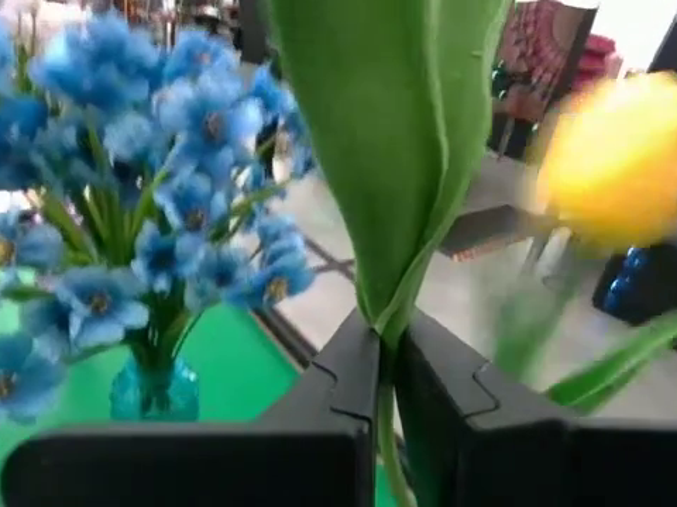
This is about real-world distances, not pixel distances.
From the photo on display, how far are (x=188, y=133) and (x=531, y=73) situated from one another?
4.864 meters

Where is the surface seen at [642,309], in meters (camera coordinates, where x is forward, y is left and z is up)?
(2.362, -1.555, -0.285)

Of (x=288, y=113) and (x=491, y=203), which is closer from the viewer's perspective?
(x=288, y=113)

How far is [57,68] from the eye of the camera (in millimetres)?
181

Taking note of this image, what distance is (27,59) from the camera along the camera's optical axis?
0.604 feet

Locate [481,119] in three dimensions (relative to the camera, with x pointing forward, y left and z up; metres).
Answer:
(0.091, -0.028, 0.027)

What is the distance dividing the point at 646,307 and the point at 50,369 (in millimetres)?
2756

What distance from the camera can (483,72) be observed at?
8.9 centimetres

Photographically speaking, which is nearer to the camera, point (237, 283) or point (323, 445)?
point (323, 445)

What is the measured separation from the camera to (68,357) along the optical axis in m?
0.171

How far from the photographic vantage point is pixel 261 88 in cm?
20.8

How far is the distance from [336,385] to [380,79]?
54mm

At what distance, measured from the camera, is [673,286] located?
2249 mm

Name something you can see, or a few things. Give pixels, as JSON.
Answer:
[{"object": "yellow tulip", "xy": [624, 158]}]

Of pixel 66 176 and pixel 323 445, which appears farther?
pixel 66 176

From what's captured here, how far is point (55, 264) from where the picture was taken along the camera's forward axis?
0.170m

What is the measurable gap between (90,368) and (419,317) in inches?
17.93

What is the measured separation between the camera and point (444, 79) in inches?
3.41
